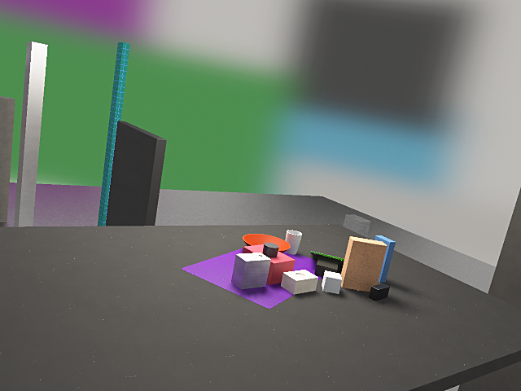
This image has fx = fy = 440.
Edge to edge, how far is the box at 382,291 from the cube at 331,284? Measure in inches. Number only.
2.9

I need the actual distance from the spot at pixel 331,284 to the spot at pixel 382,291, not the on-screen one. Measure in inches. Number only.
5.0

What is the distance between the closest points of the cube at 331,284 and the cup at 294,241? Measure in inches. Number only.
7.8

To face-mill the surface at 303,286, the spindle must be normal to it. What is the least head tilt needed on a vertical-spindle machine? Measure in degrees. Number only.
90

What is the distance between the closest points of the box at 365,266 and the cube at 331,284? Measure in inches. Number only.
0.6

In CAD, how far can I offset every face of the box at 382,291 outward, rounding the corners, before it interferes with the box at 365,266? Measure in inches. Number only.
0.4

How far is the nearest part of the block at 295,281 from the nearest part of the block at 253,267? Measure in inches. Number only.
1.6

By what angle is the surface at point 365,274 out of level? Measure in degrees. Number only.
90

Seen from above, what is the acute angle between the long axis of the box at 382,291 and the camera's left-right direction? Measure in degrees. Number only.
42

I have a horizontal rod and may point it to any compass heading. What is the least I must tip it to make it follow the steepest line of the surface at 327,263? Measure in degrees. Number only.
2

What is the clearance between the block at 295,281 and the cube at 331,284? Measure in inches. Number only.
0.8

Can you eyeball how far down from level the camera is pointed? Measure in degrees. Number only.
12

